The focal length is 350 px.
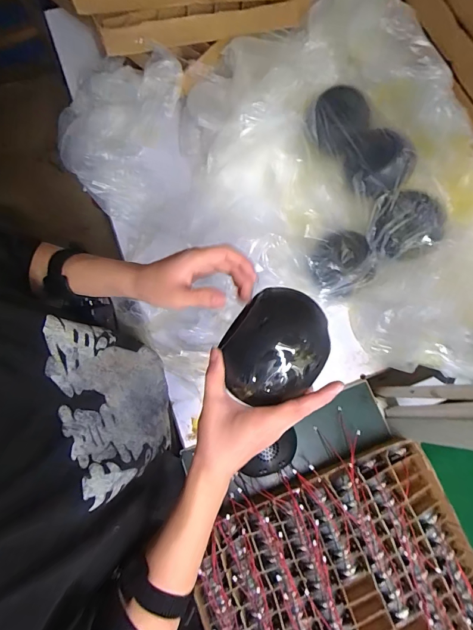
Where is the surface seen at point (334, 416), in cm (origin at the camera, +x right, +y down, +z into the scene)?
(19.3, 20.0, 68.3)

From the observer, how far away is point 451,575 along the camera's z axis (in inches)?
22.56

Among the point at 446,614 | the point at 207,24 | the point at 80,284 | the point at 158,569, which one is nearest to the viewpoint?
the point at 158,569

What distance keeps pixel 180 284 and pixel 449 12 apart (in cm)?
72.1

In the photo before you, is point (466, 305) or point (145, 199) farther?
point (145, 199)

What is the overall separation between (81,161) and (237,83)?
0.356 metres

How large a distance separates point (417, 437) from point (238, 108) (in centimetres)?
70.0

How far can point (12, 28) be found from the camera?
5.724ft

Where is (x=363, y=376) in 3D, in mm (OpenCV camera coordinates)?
(257, 124, 701)

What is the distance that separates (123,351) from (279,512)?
15.80 inches

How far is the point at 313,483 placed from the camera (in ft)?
2.013

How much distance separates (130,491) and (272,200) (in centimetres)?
56.1

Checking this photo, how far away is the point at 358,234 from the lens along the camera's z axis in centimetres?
68.4

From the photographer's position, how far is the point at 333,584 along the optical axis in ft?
1.880

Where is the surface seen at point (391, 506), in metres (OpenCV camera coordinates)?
(0.266, 0.330, 0.598)

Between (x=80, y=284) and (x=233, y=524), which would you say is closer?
(x=80, y=284)

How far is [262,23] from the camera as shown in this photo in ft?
2.325

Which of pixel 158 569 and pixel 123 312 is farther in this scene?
pixel 123 312

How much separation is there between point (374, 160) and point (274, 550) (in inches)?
28.40

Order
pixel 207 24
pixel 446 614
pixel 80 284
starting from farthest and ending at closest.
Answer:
pixel 207 24 > pixel 446 614 > pixel 80 284

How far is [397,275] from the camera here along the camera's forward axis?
0.699m

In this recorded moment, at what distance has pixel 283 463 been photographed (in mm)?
614

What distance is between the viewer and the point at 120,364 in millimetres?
421
